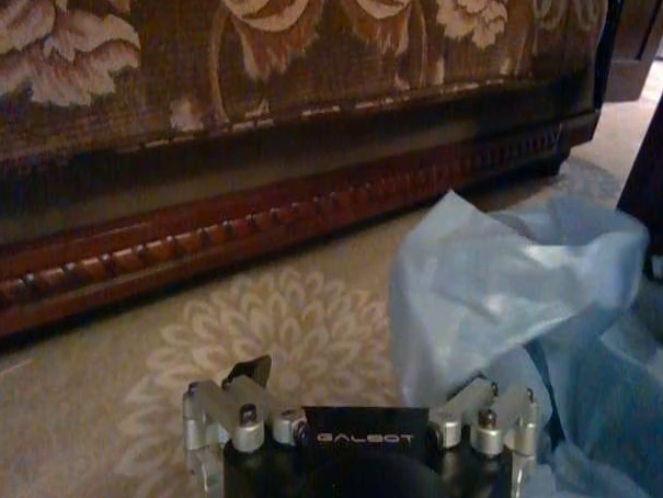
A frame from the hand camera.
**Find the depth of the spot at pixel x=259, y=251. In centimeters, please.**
61.4

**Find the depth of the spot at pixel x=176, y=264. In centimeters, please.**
53.8

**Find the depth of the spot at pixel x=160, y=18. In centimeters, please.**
35.8

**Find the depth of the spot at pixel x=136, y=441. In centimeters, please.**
45.3

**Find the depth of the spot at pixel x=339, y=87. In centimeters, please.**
48.6

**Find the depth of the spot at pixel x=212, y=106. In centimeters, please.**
40.8

